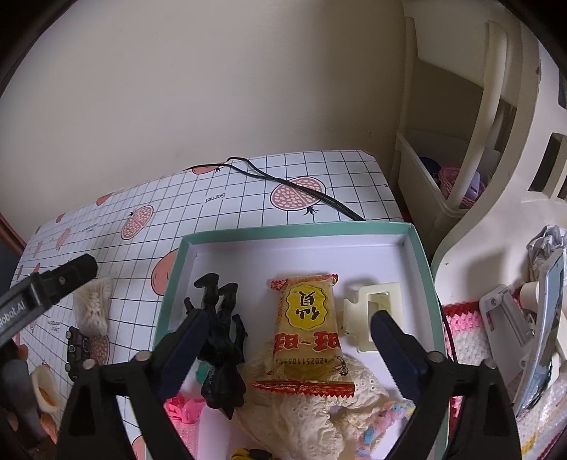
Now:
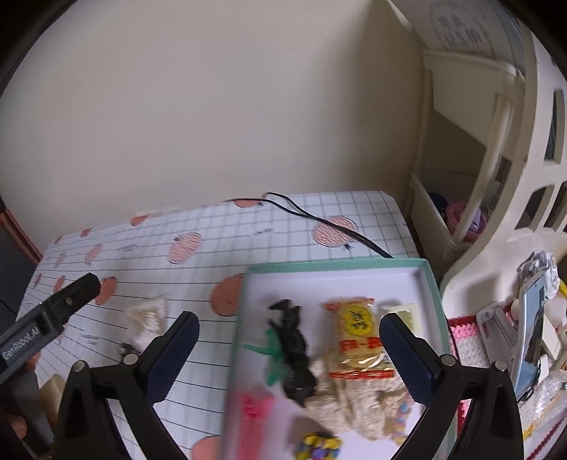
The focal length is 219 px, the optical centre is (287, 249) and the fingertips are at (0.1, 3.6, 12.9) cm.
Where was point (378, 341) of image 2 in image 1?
[333, 340]
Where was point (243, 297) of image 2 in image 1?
[173, 271]
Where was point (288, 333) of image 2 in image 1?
[216, 319]
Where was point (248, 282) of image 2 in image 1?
[182, 254]
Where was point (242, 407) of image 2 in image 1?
[166, 408]
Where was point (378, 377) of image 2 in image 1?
[327, 394]
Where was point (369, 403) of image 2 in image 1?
[317, 426]
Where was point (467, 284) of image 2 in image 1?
[467, 260]
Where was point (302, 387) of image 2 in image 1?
[227, 393]
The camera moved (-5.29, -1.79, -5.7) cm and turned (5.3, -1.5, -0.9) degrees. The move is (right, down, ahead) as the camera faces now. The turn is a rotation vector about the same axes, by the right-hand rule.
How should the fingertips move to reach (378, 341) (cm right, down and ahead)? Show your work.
Same point in image 1: (333, 340)
Lens distortion: too large to triangulate
Estimated depth ~ 17.1 cm
Right of the camera ~ 8.2 cm
Down from the camera ~ 8.3 cm
Offset = (right, down, depth) - fingertips = (8.2, 8.3, 17.1) - (0.1, 3.6, 12.9) = (8.1, 4.7, 4.2) cm
If I closed now, would that point be between the fingertips? no
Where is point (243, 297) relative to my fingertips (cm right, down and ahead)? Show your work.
Same point in image 1: (173, 271)
Lens distortion: too large to triangulate
Estimated depth ~ 25.0 cm
Right of the camera ~ -5.2 cm
Down from the camera ~ 5.7 cm
Offset = (right, down, depth) - fingertips = (-5.2, 5.7, 25.0) - (0.1, 3.6, 12.9) = (-5.3, 2.1, 12.1) cm
If I closed now, would that point be between the fingertips? no
